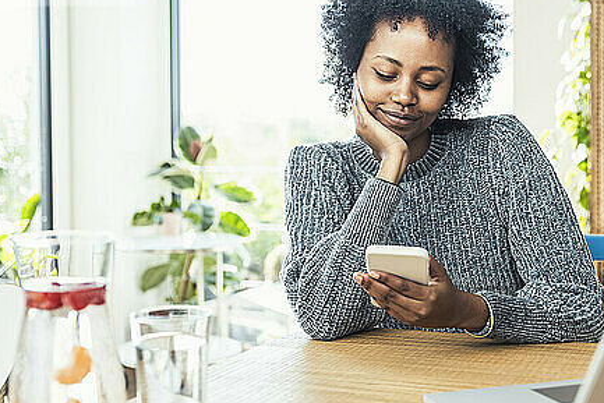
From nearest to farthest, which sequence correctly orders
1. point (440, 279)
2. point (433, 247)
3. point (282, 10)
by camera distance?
point (440, 279), point (433, 247), point (282, 10)

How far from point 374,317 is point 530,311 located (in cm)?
27

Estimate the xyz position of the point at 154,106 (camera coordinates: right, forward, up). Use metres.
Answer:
(-0.68, 3.90, 0.44)

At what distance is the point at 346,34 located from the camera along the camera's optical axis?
1.72 metres

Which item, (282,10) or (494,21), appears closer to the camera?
(494,21)

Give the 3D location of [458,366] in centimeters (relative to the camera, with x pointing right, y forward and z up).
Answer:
(22, 117, -23)

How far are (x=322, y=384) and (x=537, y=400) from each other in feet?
0.91

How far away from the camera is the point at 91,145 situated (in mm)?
3685

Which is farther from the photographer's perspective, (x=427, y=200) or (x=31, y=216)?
(x=31, y=216)

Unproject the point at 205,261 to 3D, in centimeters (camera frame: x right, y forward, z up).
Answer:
(-42, 373, -26)

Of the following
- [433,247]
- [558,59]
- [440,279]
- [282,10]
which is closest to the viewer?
[440,279]

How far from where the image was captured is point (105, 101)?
365cm

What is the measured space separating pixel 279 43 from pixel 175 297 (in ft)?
4.00

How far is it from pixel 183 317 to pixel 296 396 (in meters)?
0.23

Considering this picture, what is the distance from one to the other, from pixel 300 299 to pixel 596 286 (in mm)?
512

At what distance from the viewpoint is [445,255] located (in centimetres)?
161

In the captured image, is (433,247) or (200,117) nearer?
(433,247)

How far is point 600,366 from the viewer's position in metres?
0.67

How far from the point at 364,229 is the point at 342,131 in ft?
7.27

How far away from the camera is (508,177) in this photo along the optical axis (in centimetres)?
159

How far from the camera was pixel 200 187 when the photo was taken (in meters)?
3.74

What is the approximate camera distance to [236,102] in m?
3.84

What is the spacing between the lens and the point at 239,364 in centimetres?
118
